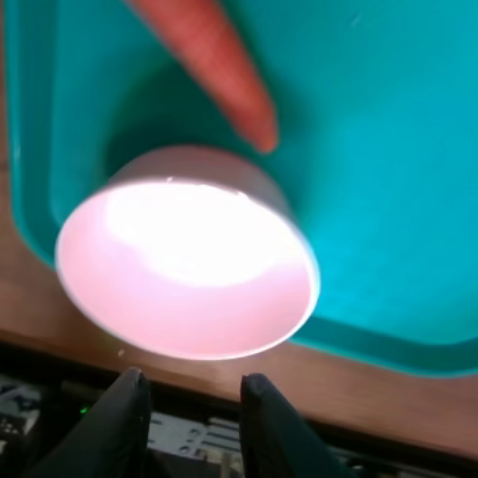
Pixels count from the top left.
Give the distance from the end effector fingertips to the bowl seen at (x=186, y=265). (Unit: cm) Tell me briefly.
I estimate 15.3 cm.

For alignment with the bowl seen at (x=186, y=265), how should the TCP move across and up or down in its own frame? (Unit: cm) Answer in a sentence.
It's 0.4 cm left and 5.2 cm down in the gripper's frame.

